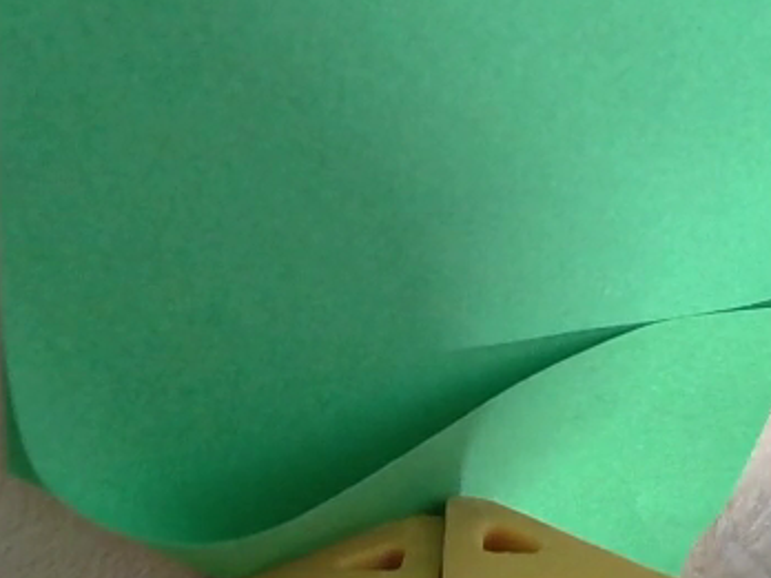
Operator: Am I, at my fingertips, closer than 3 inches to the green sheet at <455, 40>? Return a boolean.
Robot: true
